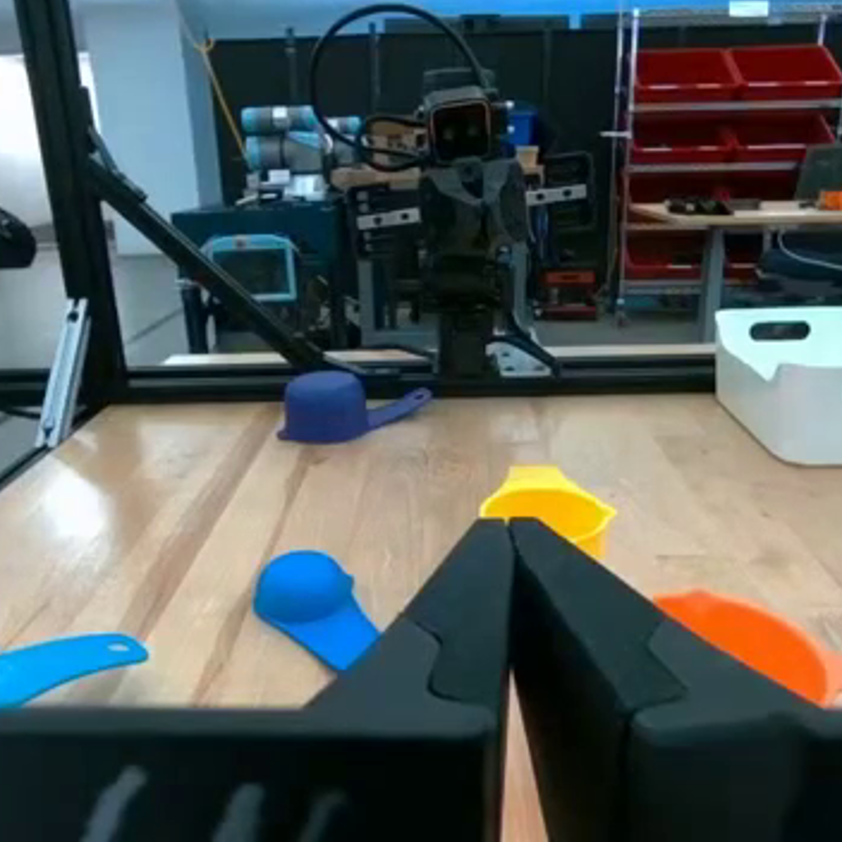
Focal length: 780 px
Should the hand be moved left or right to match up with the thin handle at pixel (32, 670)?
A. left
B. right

A. left

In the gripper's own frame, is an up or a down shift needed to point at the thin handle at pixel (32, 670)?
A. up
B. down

B. down

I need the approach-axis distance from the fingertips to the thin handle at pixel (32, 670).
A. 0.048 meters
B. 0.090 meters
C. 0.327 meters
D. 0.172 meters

D. 0.172 meters

